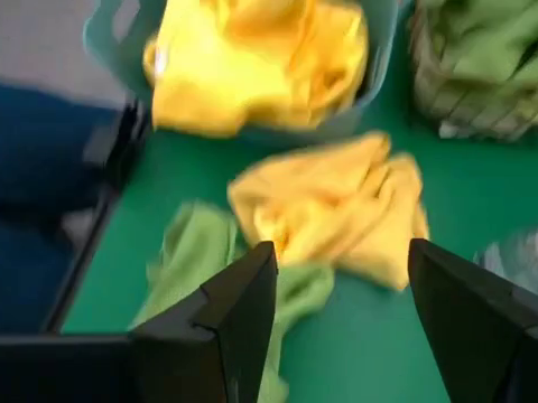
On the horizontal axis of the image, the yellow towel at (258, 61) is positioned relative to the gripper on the left.
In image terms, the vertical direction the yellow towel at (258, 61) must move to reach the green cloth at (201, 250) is down.
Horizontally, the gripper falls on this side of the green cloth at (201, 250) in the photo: right
